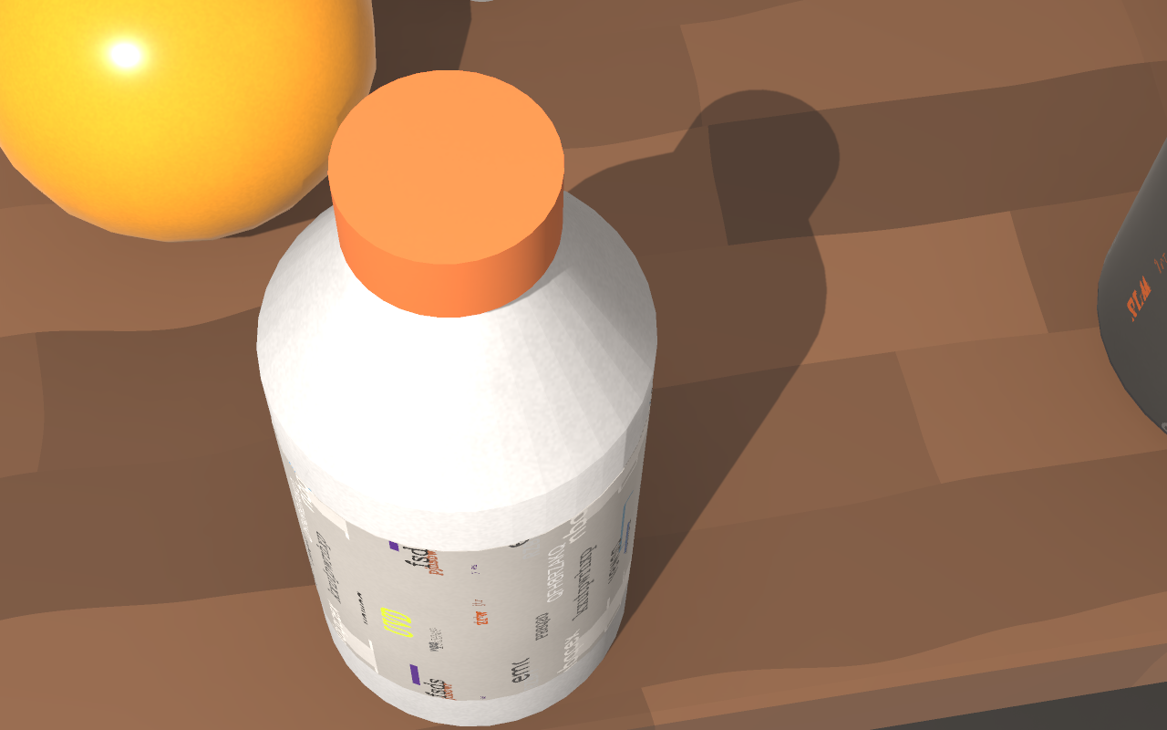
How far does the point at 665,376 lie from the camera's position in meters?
0.376

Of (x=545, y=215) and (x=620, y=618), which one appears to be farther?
(x=620, y=618)

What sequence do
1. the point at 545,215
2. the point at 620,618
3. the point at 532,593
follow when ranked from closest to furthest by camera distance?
the point at 545,215
the point at 532,593
the point at 620,618

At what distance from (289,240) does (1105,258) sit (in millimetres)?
172

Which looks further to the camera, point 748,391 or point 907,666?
point 748,391

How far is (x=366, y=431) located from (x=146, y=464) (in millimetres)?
126

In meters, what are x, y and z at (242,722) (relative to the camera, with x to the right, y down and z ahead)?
(-0.063, 0.066, 0.339)

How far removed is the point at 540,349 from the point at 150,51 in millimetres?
122

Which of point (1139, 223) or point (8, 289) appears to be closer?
point (1139, 223)

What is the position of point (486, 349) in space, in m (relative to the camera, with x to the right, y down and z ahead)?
(-0.013, -0.002, 0.243)

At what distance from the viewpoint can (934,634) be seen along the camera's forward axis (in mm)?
350

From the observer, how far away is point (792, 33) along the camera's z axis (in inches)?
16.55

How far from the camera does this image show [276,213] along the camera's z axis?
369mm

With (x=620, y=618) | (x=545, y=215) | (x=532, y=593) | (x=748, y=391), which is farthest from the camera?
(x=748, y=391)

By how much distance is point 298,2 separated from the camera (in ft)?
1.120

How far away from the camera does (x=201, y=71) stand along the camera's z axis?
13.09 inches

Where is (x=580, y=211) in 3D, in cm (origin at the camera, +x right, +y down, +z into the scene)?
(0.0, -2.2, 26.5)

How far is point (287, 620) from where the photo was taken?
34.9cm

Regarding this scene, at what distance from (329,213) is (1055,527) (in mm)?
171

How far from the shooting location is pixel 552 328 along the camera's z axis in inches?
9.75

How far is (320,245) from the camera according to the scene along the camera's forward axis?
256mm

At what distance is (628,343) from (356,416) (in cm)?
4.0

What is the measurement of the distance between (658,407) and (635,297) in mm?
108
